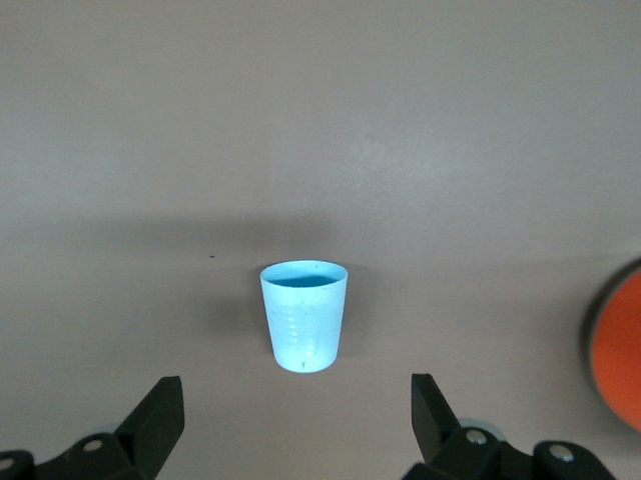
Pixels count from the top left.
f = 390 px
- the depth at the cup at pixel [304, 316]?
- Roughly 30.0 cm
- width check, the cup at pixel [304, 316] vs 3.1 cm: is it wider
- Yes
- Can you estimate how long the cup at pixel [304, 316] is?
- Roughly 9.8 cm
